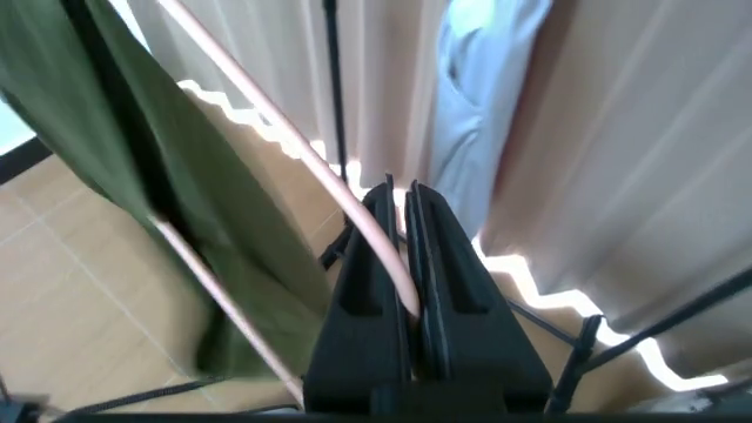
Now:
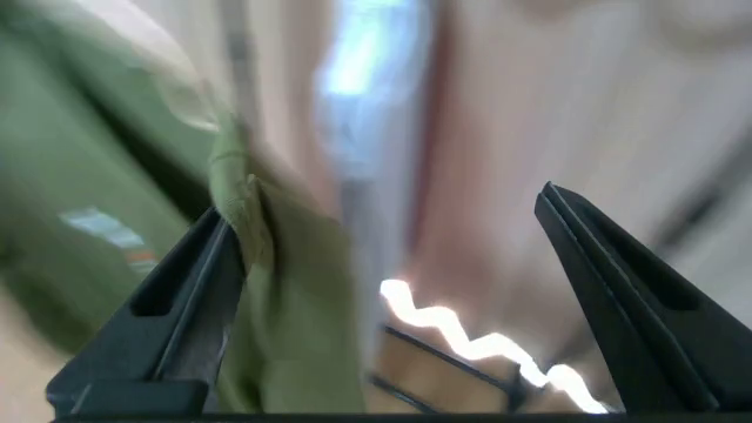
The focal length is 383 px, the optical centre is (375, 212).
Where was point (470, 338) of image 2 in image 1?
[543, 291]
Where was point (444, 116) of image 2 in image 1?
[560, 52]
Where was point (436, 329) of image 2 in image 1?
[507, 275]
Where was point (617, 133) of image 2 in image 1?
out of view
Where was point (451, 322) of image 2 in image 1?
[524, 271]
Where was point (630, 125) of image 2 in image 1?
out of view
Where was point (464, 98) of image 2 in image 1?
[591, 30]
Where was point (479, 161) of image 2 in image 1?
[594, 107]
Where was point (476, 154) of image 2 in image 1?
[591, 98]
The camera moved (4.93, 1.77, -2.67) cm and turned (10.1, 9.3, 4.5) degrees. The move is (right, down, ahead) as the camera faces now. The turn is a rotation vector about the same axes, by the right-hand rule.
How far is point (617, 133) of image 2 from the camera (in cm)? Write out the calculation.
In image 1: out of view, so can't triangulate
Estimated depth: about 62.6 cm
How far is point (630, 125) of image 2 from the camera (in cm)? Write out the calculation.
In image 1: out of view, so can't triangulate
Estimated depth: about 60.9 cm
